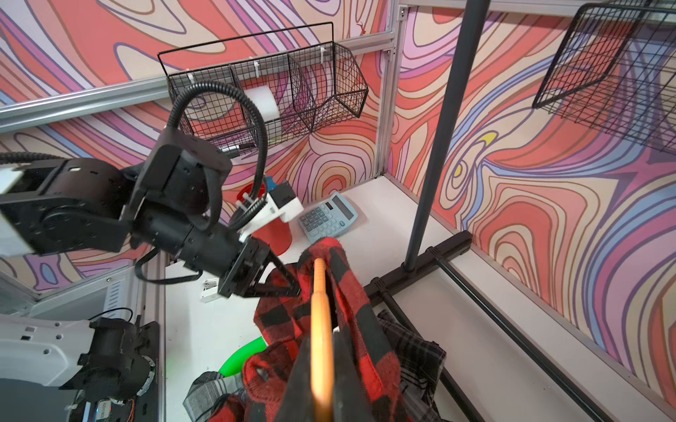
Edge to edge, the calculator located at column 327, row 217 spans fifteen centimetres.
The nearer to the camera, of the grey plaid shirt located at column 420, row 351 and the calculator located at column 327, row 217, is the grey plaid shirt.
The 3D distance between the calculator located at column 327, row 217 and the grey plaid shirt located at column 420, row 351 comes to fifty-nine centimetres.
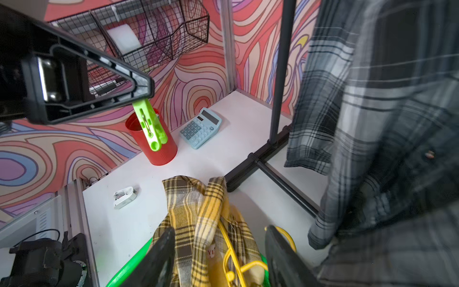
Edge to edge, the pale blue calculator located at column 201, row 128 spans fifteen centimetres.
